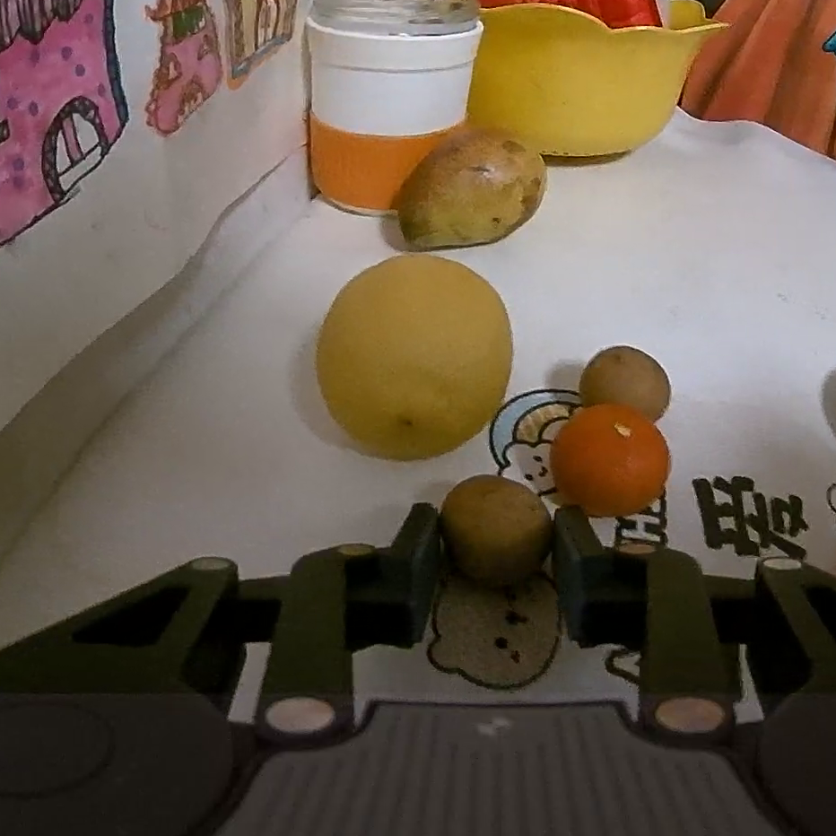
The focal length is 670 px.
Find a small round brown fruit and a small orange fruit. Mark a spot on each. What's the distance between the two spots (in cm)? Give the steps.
Small round brown fruit: pixel (625, 376), depth ≈ 20.1 cm
Small orange fruit: pixel (611, 453), depth ≈ 17.3 cm
Difference across the image ≈ 2.2 cm
Depth difference = 20.1 - 17.3 = 2.8 cm
Straight-line distance = sqrt(difference across the image^2 + depth difference^2) = sqrt(2.2^2 + 2.8^2) = 3.6 cm
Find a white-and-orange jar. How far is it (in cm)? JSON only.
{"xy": [391, 52], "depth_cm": 26.4}
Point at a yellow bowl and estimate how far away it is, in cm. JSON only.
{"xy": [566, 84], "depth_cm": 33.6}
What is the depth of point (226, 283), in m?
0.251
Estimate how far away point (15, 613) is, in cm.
12.8
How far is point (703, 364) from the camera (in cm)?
24.8
